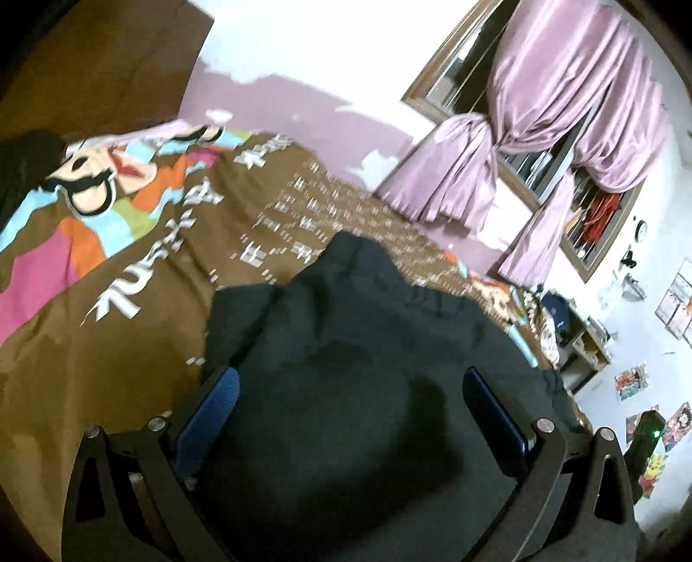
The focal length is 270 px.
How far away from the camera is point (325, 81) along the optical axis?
0.771m

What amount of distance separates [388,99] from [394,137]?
162 mm

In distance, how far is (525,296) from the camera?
114.8 centimetres

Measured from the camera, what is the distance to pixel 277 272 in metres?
0.304

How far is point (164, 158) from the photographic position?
43.3 cm

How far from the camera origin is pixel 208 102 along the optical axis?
0.764 meters

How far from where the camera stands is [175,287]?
8.62 inches

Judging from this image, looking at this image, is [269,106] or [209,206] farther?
[269,106]

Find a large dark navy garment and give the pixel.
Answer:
(359, 346)

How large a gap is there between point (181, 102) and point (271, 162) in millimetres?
692

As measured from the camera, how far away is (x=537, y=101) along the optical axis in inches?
27.47

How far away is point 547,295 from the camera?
1.309 meters

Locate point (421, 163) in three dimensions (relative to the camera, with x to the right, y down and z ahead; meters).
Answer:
(0.287, -0.502, 0.928)

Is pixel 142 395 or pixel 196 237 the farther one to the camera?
pixel 196 237

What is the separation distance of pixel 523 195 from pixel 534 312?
1.926 feet

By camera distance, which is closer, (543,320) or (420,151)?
(420,151)

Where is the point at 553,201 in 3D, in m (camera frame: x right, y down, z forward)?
(1.071, -0.470, 1.012)

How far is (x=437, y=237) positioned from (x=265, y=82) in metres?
1.004
